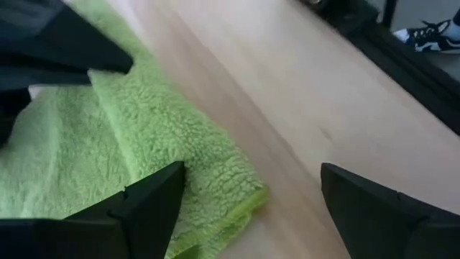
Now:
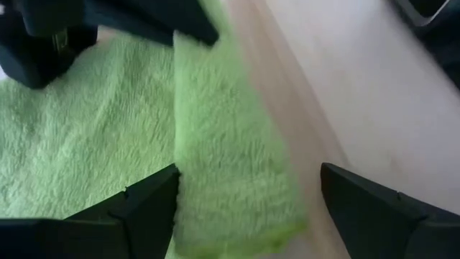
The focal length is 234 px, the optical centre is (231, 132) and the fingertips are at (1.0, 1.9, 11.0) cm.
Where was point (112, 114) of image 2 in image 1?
[63, 165]
